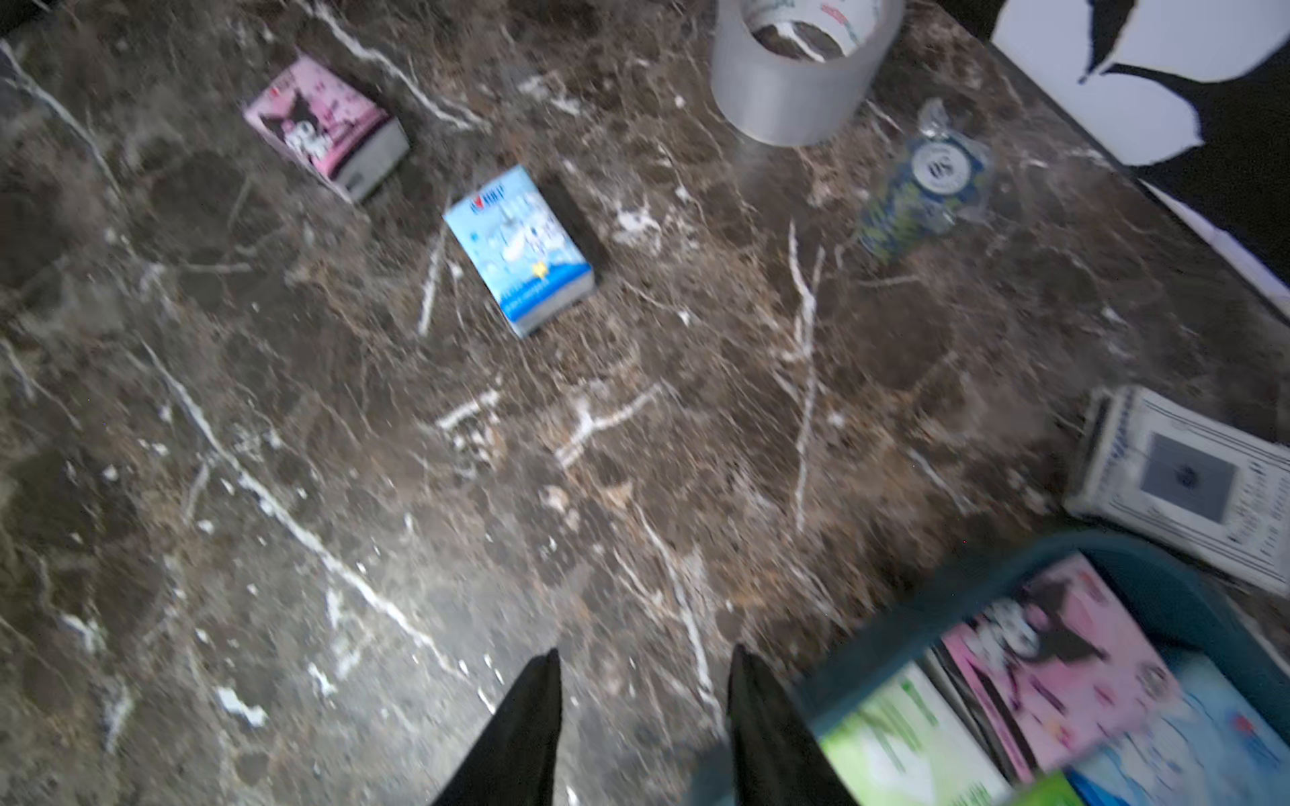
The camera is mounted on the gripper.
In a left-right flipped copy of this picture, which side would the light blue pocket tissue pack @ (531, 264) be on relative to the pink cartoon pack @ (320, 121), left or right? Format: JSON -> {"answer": "left"}
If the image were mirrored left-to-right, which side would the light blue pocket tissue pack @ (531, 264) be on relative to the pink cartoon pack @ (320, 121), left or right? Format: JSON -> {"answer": "left"}
